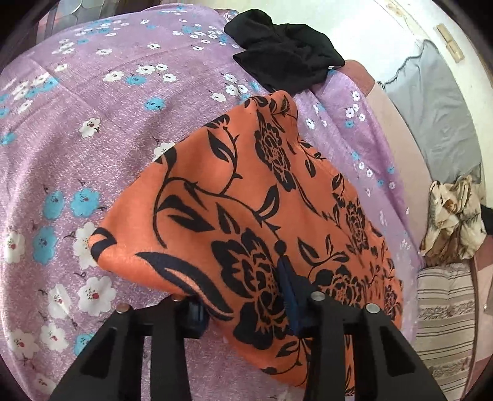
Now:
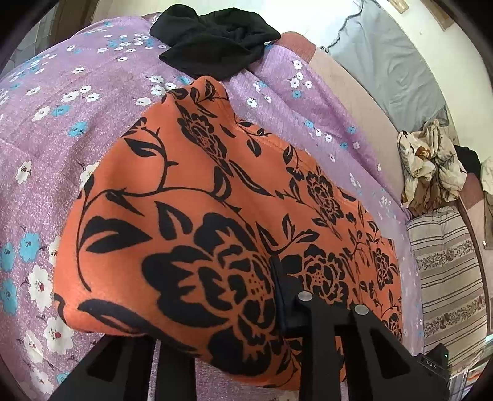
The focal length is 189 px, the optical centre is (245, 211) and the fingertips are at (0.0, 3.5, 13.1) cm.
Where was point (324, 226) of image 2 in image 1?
[353, 253]
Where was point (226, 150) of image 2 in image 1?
[289, 164]
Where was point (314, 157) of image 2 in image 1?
[355, 188]
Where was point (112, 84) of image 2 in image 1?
[188, 70]
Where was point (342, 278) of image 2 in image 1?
[358, 300]
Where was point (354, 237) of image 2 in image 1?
[373, 269]
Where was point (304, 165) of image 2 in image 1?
[347, 194]
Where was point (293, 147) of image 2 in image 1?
[341, 176]
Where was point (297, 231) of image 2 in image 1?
[334, 250]
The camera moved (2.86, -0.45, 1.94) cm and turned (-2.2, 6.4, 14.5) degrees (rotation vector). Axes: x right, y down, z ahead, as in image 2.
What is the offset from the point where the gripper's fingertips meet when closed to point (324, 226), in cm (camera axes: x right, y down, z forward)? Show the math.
Same point in image 1: (353, 253)
Lens distortion: too large to triangulate
Estimated depth ≈ 17.8 cm
Right of the camera ≈ 7.9 cm
Down from the camera ≈ 1.6 cm
Offset = (right, down, depth) - fingertips = (7.9, 1.6, 17.8) - (0.0, 3.5, 13.1) = (7.9, -1.9, 4.7) cm
If I closed now, would that point be between the fingertips? no
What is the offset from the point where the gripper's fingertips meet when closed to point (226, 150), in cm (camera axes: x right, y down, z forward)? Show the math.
Same point in image 1: (289, 164)
Lens distortion: too large to triangulate
Estimated depth ≈ 16.6 cm
Right of the camera ≈ -1.8 cm
Down from the camera ≈ -5.5 cm
Offset = (right, down, depth) - fingertips = (-1.8, -5.5, 16.6) - (0.0, 3.5, 13.1) = (-1.8, -9.0, 3.5) cm
If I closed now, would that point be between the fingertips? no
